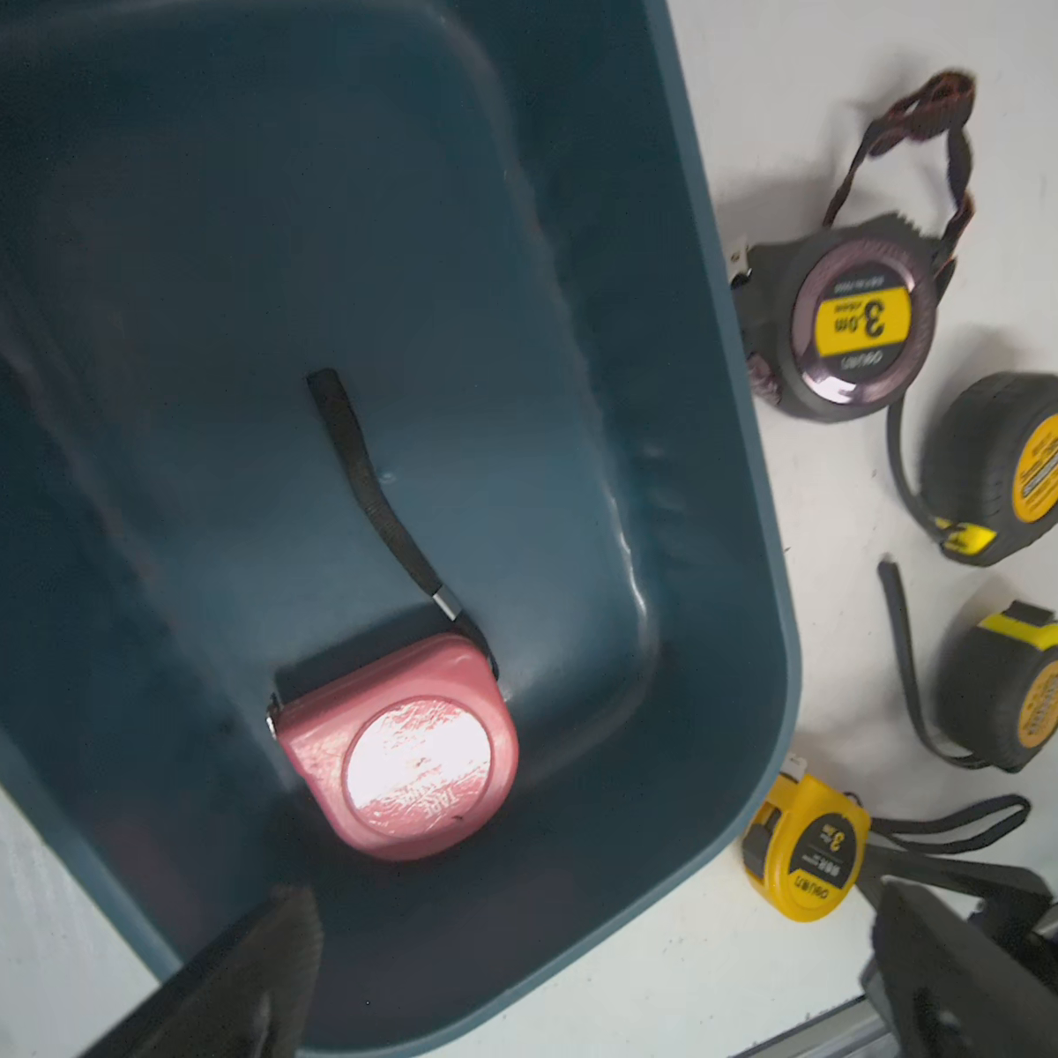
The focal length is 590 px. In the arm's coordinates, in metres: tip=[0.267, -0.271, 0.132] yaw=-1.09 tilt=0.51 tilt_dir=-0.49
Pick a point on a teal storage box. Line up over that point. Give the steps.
Teal storage box: at (49, 233)
Where the gripper would land: (418, 675)
Gap right in the image ≈ -0.078 m
Gap up in the image ≈ 0.112 m
Image right, in the arm's axes = (cos(yaw), sin(yaw)) = (cos(-1.09), sin(-1.09)) = (0.462, -0.887)
Image up, in the arm's axes = (-sin(yaw), cos(yaw)) = (0.887, 0.462)
Move = gap right * image right + gap up * image up = -0.078 * (0.462, -0.887) + 0.112 * (0.887, 0.462) = (0.063, 0.121) m
Target = tip + move = (0.267, -0.271) + (0.063, 0.121) = (0.330, -0.150) m
Length of the move = sqrt(0.063^2 + 0.121^2) = 0.136 m
Lined up before moving (within 0.02 m)? 0.136 >= 0.02, so no
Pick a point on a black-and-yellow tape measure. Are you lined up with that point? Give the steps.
Black-and-yellow tape measure: at (1019, 663)
Where the gripper would land: (418, 675)
Gap right in the image ≈ 0.286 m
Gap up in the image ≈ -0.038 m (measured in the arm's xy plane; from this camera angle, the point appears above the landing spot)
Image right, in the arm's axes = (cos(yaw), sin(yaw)) = (cos(-1.09), sin(-1.09)) = (0.462, -0.887)
Image up, in the arm's axes = (-sin(yaw), cos(yaw)) = (0.887, 0.462)
Move = gap right * image right + gap up * image up = 0.286 * (0.462, -0.887) + (-0.038) * (0.887, 0.462) = (0.098, -0.271) m
Target = tip + move = (0.267, -0.271) + (0.098, -0.271) = (0.365, -0.542) m
Length of the move = sqrt(0.098^2 + (-0.271)^2) = 0.288 m
Lined up (within 0.02 m)? 0.288 >= 0.02, so no
